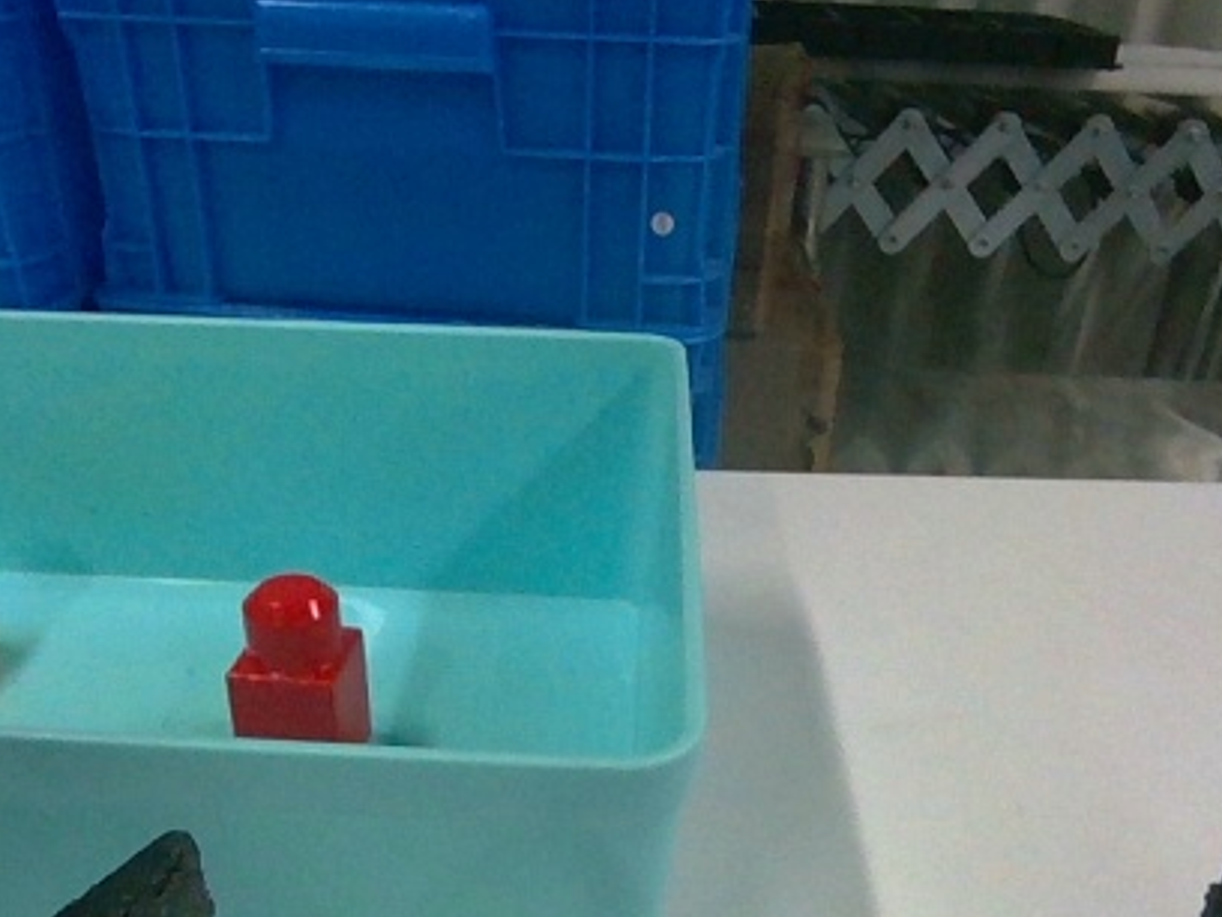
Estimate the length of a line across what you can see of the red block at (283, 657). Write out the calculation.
Real span: about 3.4 cm
Edge pixels: (238, 657), (363, 657)
Span in the image = 363 - 238 = 125 px
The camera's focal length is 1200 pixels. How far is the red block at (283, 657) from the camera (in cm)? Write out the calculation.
Distance from the camera = focal length * real span / span in the image = 1200 * 3.4 / 125 = 32.6 cm
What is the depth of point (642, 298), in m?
0.572
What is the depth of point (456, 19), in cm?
50.5
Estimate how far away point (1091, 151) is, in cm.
139.4
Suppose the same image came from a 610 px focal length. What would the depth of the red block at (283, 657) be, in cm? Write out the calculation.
Distance from the camera = focal length * real span / span in the image = 610 * 3.4 / 125 = 16.6 cm
